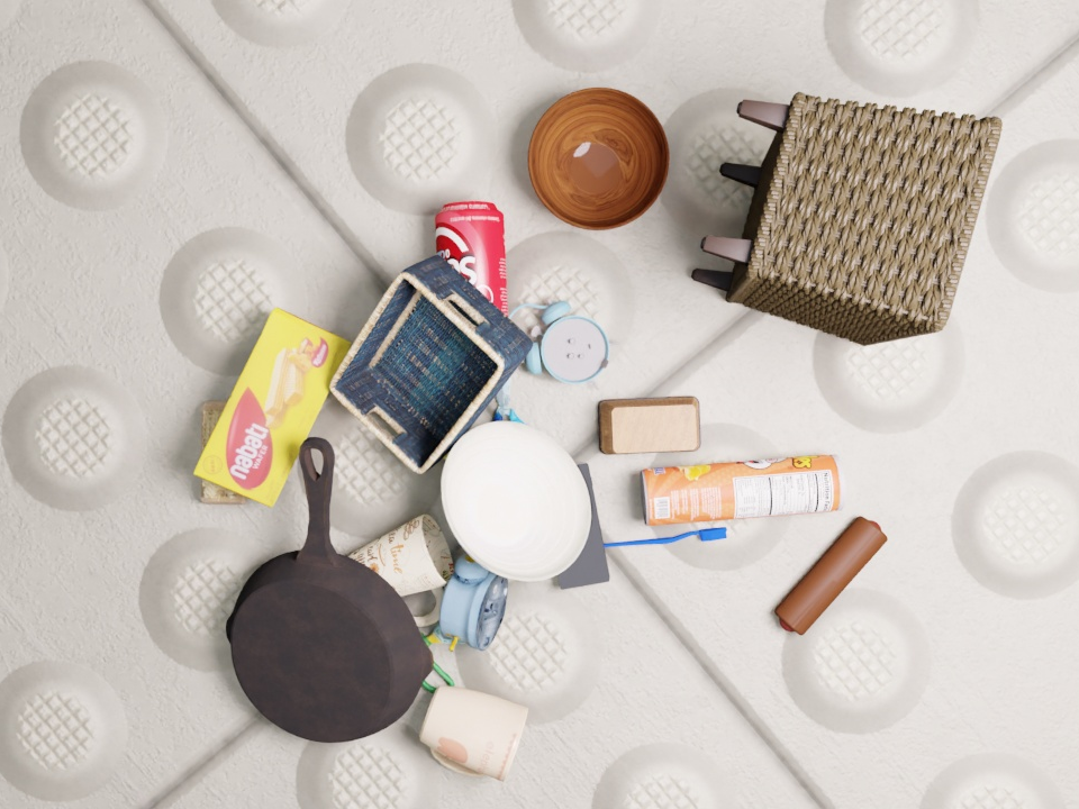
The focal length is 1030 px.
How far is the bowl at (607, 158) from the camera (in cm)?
110.3
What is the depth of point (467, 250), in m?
1.074
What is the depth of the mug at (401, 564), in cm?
113.9
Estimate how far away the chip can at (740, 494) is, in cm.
112.0
